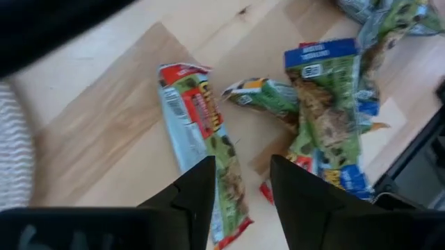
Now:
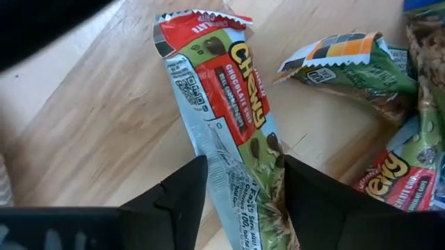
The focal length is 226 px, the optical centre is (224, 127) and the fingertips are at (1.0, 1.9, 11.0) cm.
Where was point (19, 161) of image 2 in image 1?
[40, 146]
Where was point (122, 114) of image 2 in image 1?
[118, 117]
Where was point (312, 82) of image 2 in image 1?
[241, 103]
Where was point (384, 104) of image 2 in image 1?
[283, 118]
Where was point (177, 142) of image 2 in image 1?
[155, 137]
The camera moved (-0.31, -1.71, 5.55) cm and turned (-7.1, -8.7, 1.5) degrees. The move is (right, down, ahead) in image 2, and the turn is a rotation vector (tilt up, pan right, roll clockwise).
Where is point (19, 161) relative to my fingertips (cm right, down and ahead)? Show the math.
In image 1: (40, 146)
Lens distortion: small
Corrected for the turn = (40, 146) rotated by (7.1, 8.7, -1.5) degrees = (92, 121)
Shift in x = 92 - 19 = 73 px
Pixels from centre = 92 - 224 = -132 px
Depth = (focal length * move right - pixels from centre * move ahead) / shift = (226 * (-0.31) - (-132) * 5.55) / 73 = (-70.06 - (-732.6)) / 73 = 662.54 / 73 = 9.1 cm
Right of the camera ≈ -8.4 cm
Down from the camera ≈ 1.4 cm
Offset = (right, down, depth) - fingertips = (-8.4, 1.4, 9.1) - (1.0, 1.9, 11.0) = (-9.4, -0.5, -1.9) cm
Between the fingers? no
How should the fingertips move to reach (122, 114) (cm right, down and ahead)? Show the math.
In image 1: (118, 117)
Lens distortion: small
Corrected for the turn = (118, 117) rotated by (7.1, 8.7, -1.5) degrees = (156, 92)
Shift in x = 156 - 122 = 34 px
Pixels from centre = 156 - 224 = -68 px
Depth = (focal length * move right - pixels from centre * move ahead) / shift = (226 * (-0.31) - (-68) * 5.55) / 34 = (-70.06 - (-377.4)) / 34 = 307.34 / 34 = 9.0 cm
Right of the camera = (x - centre x) * depth / focal length = (122 - 224) * 9.0 / 226 = -4.1 cm
Down from the camera = (y - centre y) * depth / focal length = (114 - 127) * 9.0 / 226 = -0.5 cm
Offset = (right, down, depth) - fingertips = (-4.1, -0.5, 9.0) - (1.0, 1.9, 11.0) = (-5.1, -2.4, -2.0) cm
Between the fingers? no
